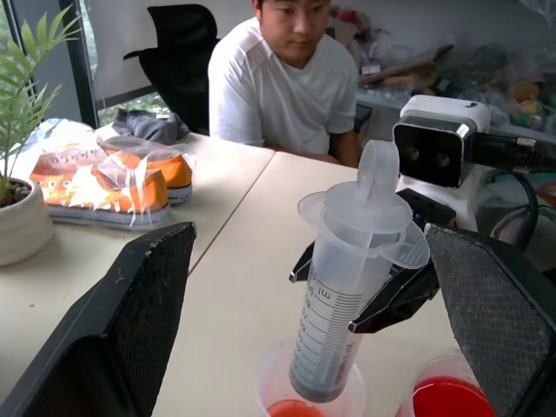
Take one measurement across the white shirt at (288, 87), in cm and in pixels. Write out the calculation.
Physical size ≈ 39.5 cm
Endpoints: (209, 74), (354, 99)
Size in pixels = √((354 − 209)² + (99 − 74)²) = 147 px
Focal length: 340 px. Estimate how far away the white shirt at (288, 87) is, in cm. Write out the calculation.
Distance from the camera = focal length × physical size / size in pixels = 340 × 39.5 / 147 = 91.4 cm
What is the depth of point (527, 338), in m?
0.061
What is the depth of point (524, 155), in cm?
17.1
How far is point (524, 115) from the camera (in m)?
1.356
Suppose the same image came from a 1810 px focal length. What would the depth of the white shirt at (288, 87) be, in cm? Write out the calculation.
Distance from the camera = focal length × physical size / size in pixels = 1810 × 39.5 / 147 = 486.4 cm
